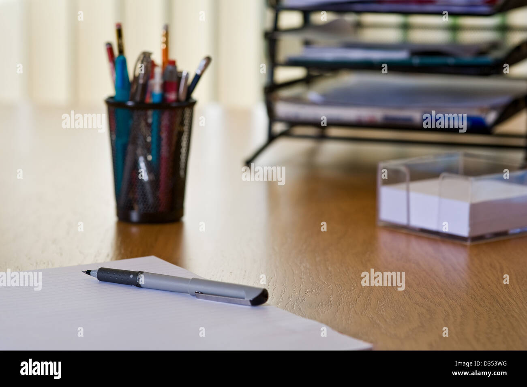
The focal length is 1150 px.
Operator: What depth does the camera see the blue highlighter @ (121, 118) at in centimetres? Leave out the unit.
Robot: 100.5
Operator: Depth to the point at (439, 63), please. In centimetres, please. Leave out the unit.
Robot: 120.3
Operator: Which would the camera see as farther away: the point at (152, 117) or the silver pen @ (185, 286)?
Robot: point at (152, 117)
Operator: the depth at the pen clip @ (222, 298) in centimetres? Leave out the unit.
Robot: 77.4
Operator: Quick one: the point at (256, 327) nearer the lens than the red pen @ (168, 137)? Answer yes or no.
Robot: yes
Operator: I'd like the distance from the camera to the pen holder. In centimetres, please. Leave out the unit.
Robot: 100.5
